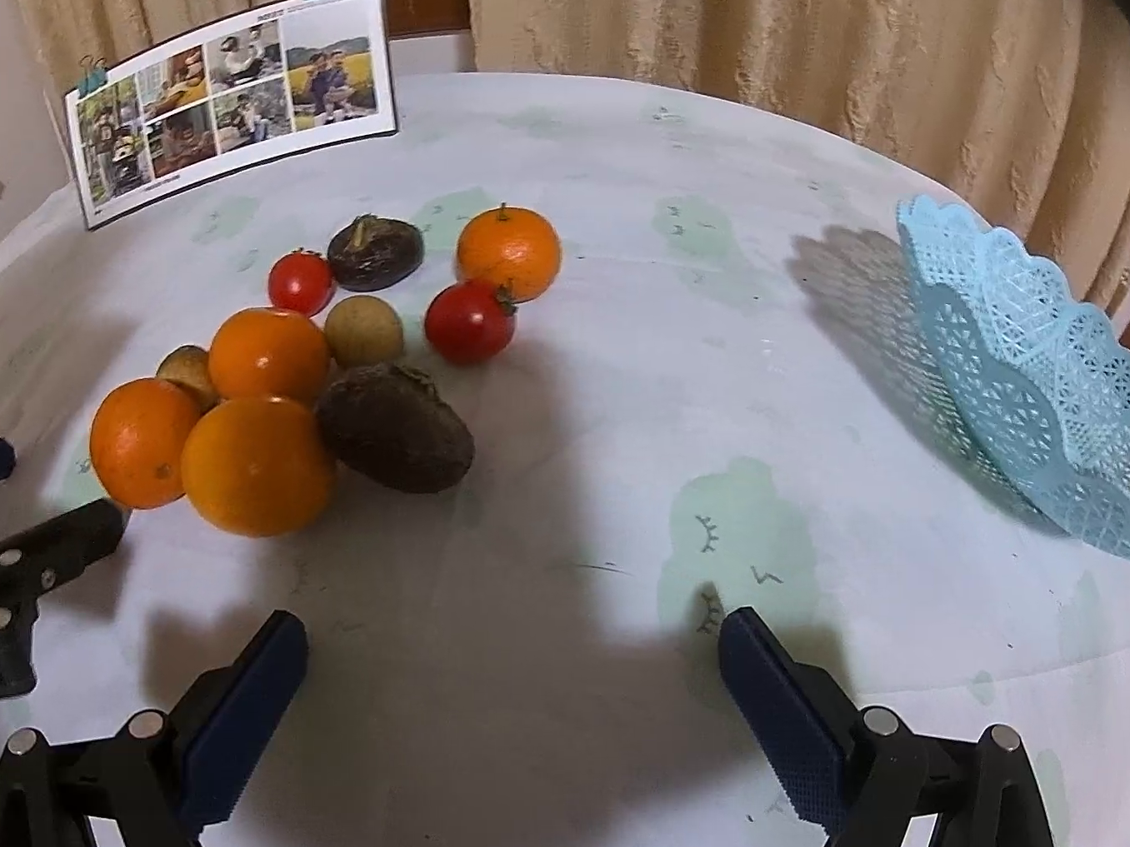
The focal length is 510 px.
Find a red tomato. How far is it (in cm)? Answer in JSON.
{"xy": [470, 319], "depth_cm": 15.4}
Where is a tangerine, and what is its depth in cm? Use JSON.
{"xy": [257, 465], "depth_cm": 11.0}
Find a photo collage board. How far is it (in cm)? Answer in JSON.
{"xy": [294, 75], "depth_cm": 28.2}
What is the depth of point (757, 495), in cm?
13.5
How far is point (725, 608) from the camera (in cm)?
11.7
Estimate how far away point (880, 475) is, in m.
0.137
